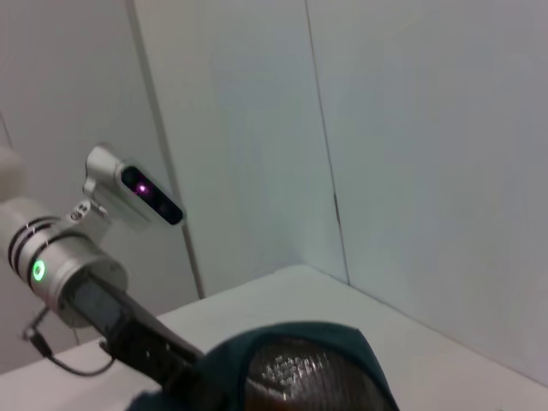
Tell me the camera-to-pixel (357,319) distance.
700mm.
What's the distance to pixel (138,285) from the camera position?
Around 1526mm.
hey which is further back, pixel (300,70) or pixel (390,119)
Looks like pixel (300,70).
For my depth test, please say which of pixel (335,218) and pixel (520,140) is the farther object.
I'd go with pixel (335,218).
